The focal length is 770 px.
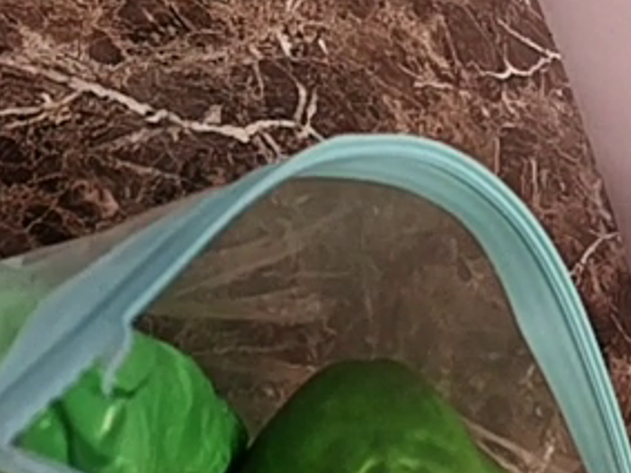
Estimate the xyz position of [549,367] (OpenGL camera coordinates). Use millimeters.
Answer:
(47, -26, -146)

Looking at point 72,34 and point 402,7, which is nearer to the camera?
point 72,34

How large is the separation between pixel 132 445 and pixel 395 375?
0.058 meters

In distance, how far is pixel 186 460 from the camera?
0.440 ft

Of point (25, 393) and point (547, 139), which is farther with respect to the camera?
point (547, 139)

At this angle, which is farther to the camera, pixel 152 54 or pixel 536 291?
pixel 152 54

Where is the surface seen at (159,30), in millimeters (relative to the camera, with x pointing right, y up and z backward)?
(-69, 92, -327)

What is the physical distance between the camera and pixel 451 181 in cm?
12.0

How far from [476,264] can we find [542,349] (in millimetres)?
24

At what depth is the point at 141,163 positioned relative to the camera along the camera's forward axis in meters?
0.300

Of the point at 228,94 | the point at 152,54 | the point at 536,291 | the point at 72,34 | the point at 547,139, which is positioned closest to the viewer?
the point at 536,291

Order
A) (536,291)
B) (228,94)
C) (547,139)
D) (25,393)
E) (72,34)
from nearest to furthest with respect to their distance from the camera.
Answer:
(25,393), (536,291), (72,34), (228,94), (547,139)

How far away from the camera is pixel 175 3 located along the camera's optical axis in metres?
0.340

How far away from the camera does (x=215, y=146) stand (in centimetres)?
33.4

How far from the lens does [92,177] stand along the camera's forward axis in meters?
0.282

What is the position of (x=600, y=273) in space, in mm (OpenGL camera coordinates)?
(237, -29, -605)

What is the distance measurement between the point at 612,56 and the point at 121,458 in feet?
2.374

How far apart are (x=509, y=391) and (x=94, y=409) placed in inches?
3.41

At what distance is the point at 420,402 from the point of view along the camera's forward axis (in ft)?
0.493

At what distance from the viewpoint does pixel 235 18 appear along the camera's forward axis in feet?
1.201

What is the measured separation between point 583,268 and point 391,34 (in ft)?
0.817

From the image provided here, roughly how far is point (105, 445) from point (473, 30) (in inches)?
19.98

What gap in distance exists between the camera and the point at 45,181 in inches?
10.52
